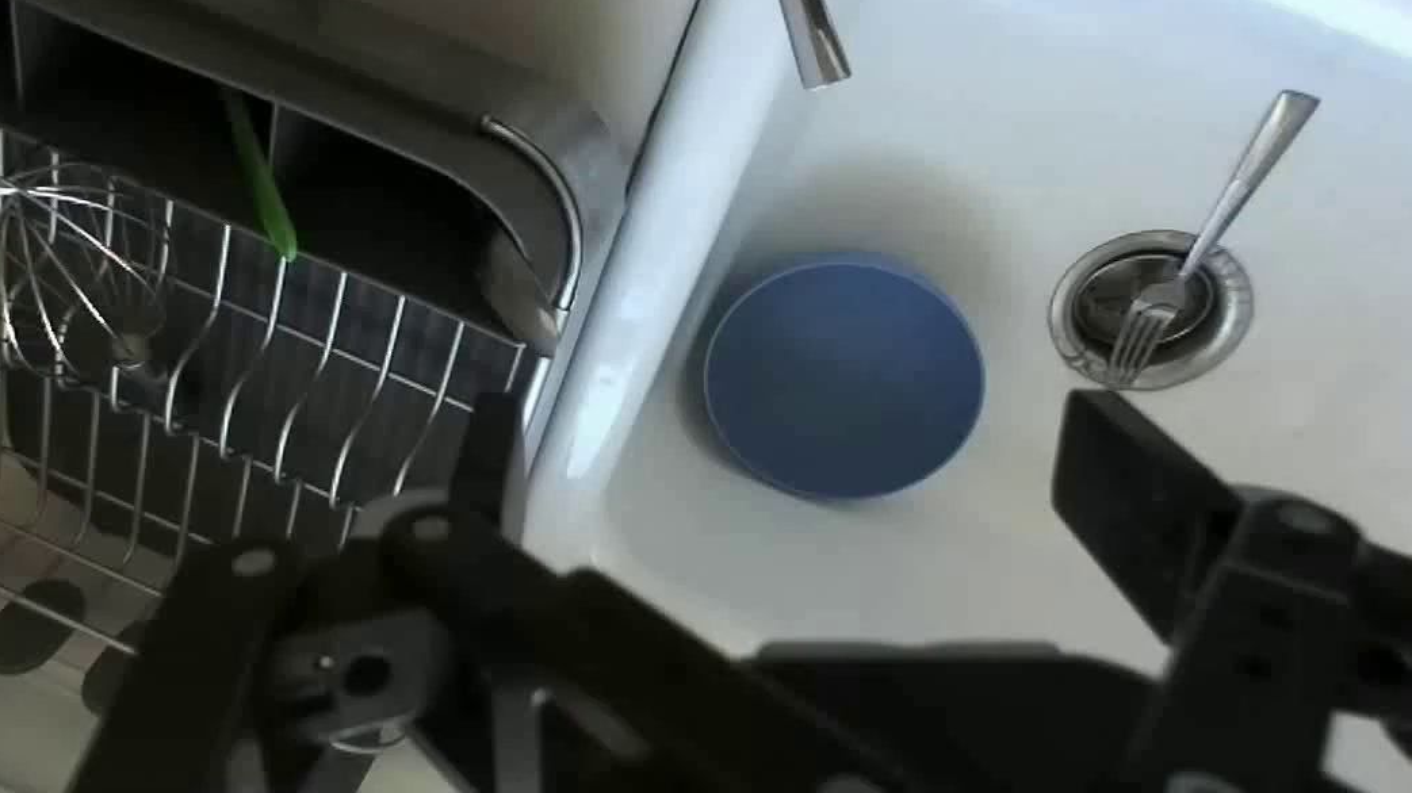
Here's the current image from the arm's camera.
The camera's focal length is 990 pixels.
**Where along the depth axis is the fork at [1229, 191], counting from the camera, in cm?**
57.3

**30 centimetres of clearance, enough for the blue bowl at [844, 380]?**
Yes

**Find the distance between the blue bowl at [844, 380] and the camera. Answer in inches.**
24.4

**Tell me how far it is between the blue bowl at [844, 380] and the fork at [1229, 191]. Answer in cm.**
24.4

